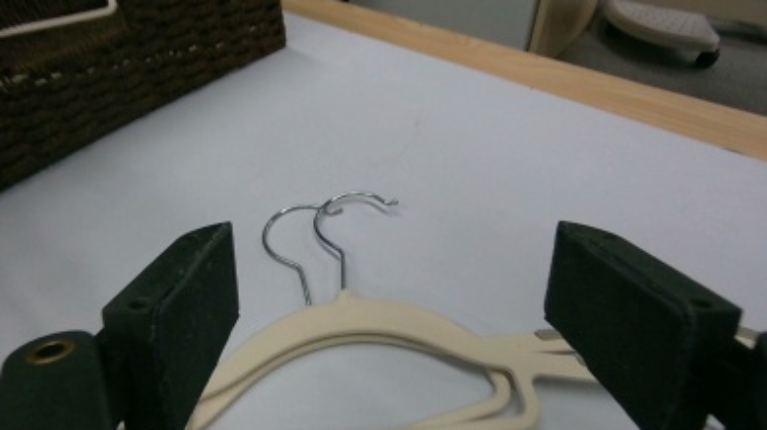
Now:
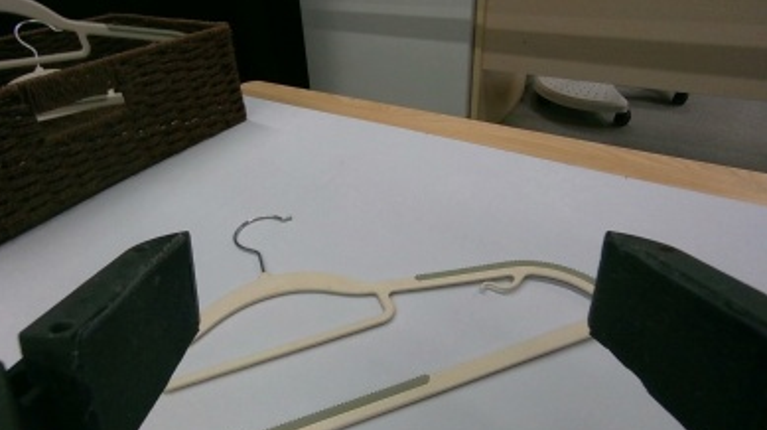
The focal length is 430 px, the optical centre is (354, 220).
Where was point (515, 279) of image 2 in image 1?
hidden
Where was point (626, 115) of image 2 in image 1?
[713, 55]
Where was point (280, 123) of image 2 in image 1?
[331, 55]
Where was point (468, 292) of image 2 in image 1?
hidden
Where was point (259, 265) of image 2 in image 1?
[309, 282]
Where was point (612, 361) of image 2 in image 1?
out of view
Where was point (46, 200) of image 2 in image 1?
[23, 152]
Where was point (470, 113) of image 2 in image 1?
[529, 43]
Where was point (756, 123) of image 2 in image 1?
out of view
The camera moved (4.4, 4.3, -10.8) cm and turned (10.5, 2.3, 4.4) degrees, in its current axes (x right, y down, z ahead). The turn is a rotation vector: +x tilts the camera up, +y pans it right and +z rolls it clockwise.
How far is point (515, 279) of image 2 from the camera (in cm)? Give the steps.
Match in image 1: hidden, so can't triangulate
Depth by eye ≈ 28.9 cm
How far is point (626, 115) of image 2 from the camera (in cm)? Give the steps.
Match in image 1: (713, 55)
Lens distortion: small
Corrected for the turn = (713, 55) rotated by (-10.5, -2.3, -4.4) degrees = (657, 120)
Parallax in x = 657 − 626 = 31 px
Pixels from centre = 657 − 354 = 303 px
Depth = (focal length × move right − pixels from centre × move ahead) ÷ parallax = (430 × 4.4 − 303 × (-10.8)) ÷ 31 = (1892 − (-3272.4)) ÷ 31 = 5164.4 ÷ 31 = 166.6 cm
